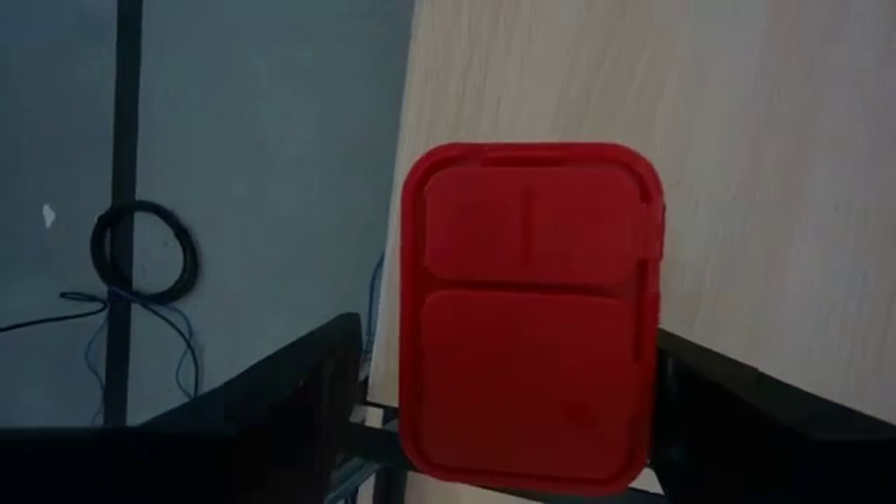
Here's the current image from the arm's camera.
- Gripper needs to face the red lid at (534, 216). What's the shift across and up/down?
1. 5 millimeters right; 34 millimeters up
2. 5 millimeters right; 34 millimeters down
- 1.
